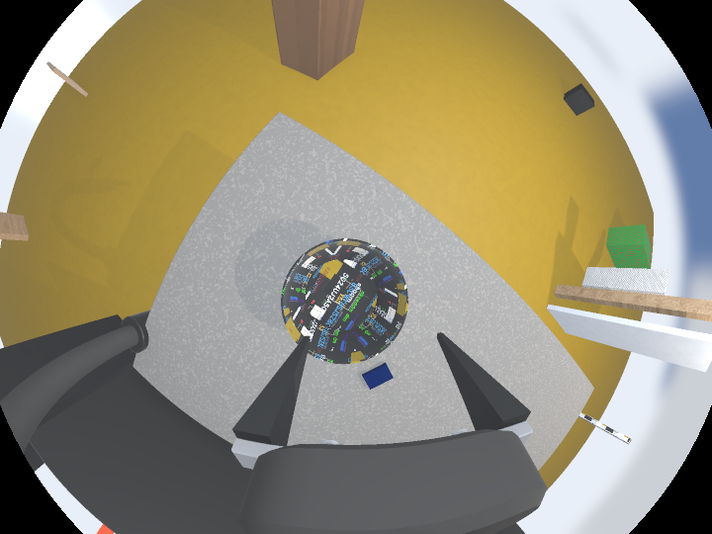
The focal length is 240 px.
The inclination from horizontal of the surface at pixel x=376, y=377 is 1 deg.
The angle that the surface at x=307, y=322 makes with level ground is 70 deg.
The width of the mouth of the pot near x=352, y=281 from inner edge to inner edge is 19.1 cm.
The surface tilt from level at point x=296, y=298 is 71 deg.
